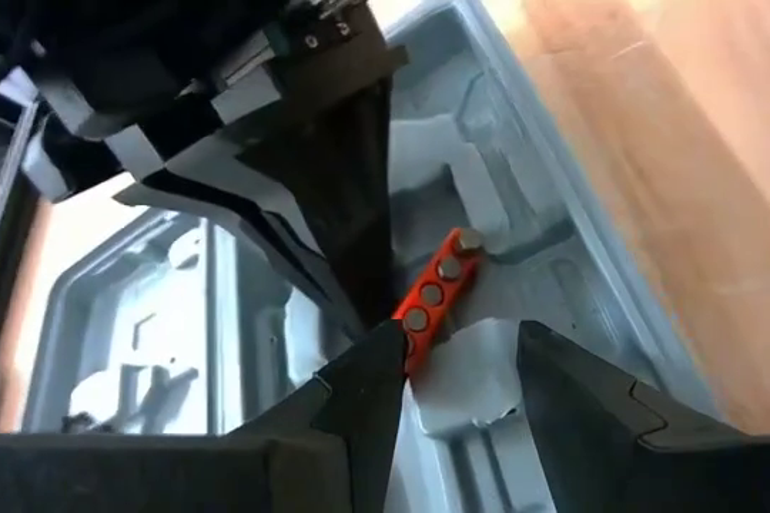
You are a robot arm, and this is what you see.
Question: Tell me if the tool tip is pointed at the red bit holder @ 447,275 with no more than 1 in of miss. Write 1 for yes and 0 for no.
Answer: 1

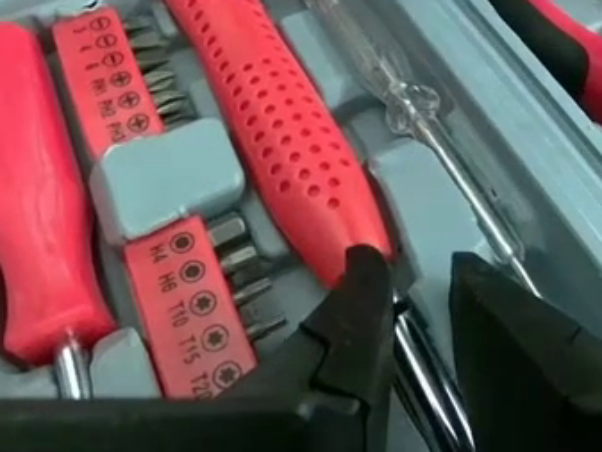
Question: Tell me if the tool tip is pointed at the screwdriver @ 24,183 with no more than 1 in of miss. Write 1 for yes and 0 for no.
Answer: 0

